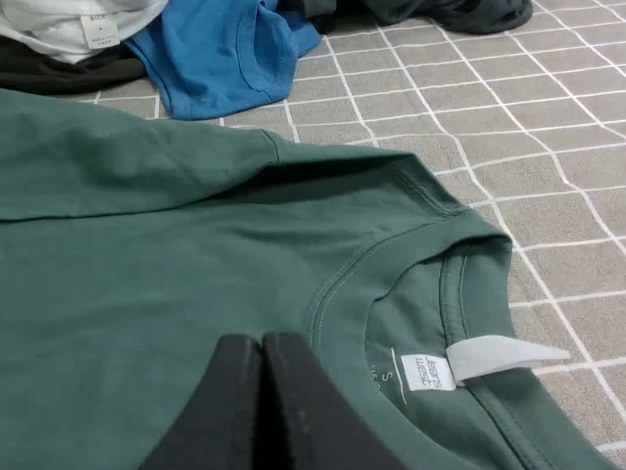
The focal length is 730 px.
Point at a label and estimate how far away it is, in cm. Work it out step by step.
Pixel: (428, 371)
Opposite edges: (404, 372), (450, 372)
Size in the image = 450 - 404 = 46 px
Real size: about 2.0 cm
Distance from the camera = focal length * real size / size in the image = 730 * 2.0 / 46 = 31.7 cm
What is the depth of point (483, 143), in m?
0.477
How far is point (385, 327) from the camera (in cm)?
34.5
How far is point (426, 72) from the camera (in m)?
0.572
